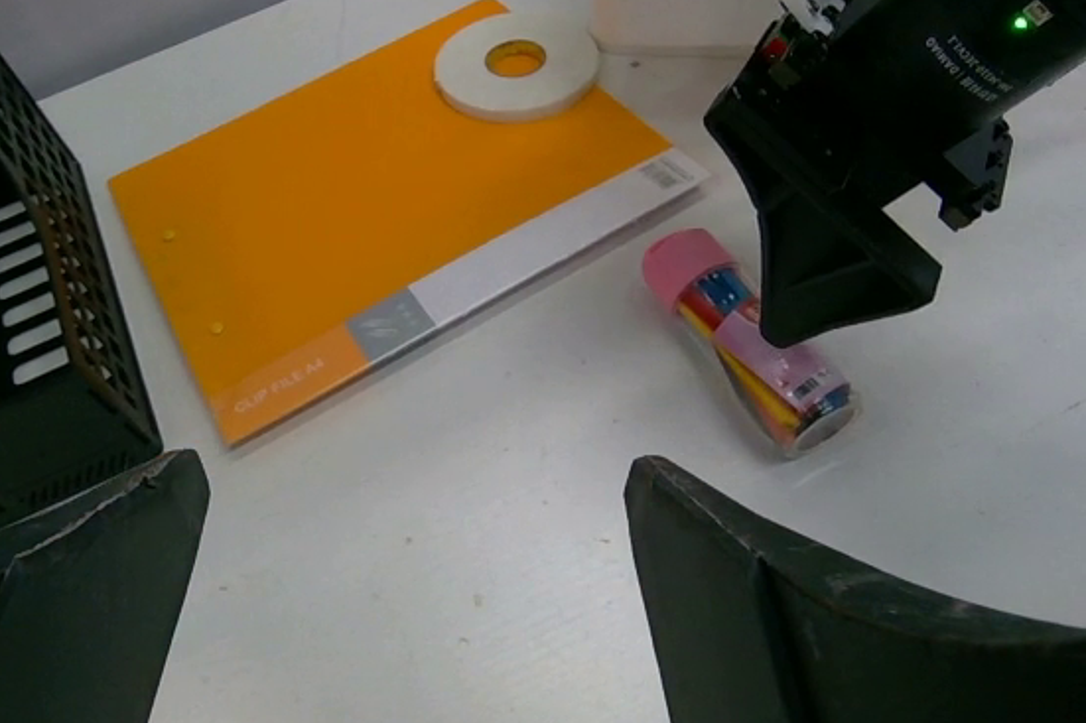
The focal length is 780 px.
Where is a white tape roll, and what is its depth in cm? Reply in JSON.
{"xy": [554, 46], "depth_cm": 52.8}
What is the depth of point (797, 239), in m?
0.289
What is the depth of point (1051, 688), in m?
0.046
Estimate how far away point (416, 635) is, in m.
0.357
